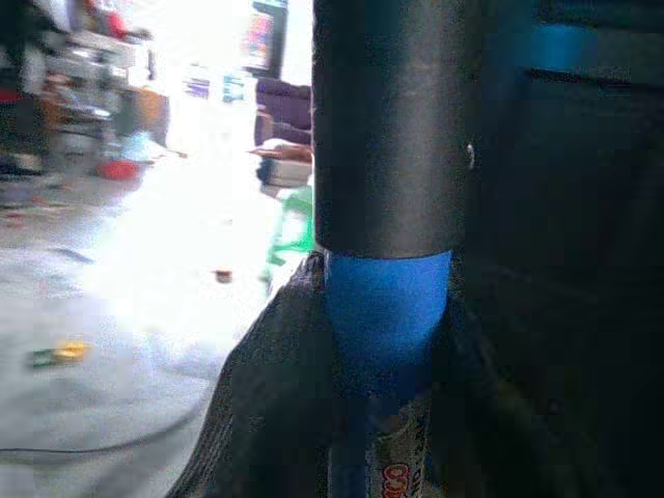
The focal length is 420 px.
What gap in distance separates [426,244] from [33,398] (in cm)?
125.1

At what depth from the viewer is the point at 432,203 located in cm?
6.3

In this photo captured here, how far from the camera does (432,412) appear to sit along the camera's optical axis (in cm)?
7.9

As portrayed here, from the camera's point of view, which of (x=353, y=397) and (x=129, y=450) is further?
(x=129, y=450)

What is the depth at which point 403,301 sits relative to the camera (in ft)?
0.219

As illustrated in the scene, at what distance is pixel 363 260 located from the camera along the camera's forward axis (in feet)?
0.212

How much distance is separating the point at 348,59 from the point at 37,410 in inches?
48.08

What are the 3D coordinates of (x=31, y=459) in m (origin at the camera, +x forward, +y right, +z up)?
(0.876, -0.626, -0.448)

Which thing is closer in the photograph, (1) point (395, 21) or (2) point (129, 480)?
(1) point (395, 21)

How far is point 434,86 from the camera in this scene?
59 millimetres

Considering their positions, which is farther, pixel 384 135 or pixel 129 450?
pixel 129 450

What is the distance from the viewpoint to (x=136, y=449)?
3.044 ft

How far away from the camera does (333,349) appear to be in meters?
0.071

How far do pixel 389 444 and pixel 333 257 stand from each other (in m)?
0.040

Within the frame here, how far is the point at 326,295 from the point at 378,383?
0.060 ft

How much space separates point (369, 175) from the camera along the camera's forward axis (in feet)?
0.200

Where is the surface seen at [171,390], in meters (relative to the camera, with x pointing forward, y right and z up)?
(1.101, -0.424, -0.386)

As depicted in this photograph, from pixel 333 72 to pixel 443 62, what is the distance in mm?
15

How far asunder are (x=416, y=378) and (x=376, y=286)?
0.021 m

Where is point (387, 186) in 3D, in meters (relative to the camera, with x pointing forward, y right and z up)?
(0.061, 0.008, 0.008)

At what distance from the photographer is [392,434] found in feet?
0.261
